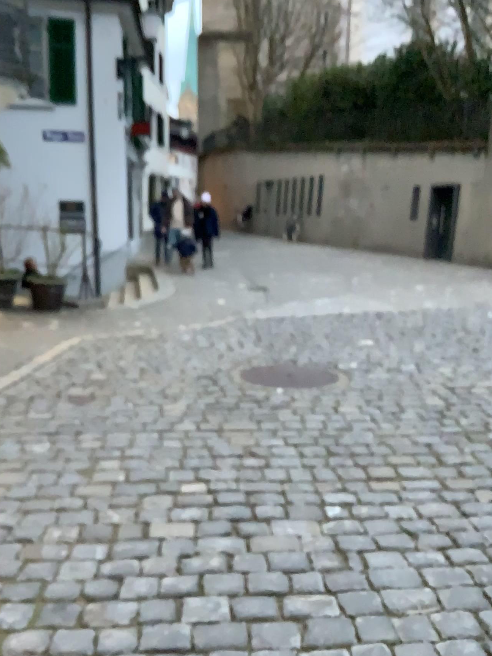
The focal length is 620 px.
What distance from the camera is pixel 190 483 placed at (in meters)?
2.88

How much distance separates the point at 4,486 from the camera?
9.21ft

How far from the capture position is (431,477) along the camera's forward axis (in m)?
2.94

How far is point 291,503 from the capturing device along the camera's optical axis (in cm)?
270

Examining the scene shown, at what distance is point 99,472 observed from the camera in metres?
2.98

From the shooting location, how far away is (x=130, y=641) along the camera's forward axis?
182cm

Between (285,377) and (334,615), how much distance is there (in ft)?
9.28

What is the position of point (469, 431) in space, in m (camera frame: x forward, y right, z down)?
(3.54, 1.28, 0.59)

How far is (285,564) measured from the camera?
87.9 inches

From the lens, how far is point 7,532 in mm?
2416

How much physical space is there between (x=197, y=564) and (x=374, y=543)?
687mm

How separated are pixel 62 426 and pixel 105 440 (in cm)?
39

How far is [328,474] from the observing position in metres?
2.99

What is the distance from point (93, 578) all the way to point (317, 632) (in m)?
0.79

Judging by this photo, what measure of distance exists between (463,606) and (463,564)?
0.83 ft

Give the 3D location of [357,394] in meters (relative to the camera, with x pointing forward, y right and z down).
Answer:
(4.31, 0.78, 0.47)

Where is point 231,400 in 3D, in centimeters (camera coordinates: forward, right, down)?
(412, -10, 49)
